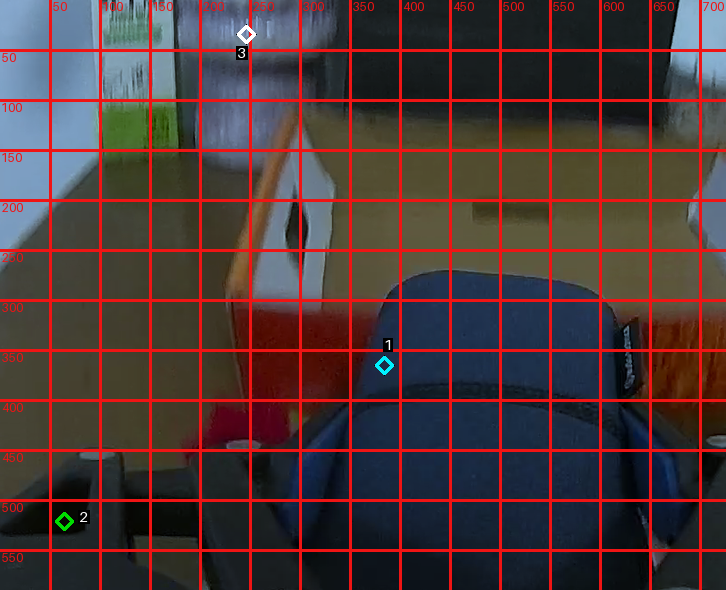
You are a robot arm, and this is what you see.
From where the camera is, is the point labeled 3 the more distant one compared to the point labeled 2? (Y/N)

Y

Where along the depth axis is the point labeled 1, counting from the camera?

About 14.0 cm

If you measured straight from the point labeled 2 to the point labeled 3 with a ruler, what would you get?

About 44.4 cm

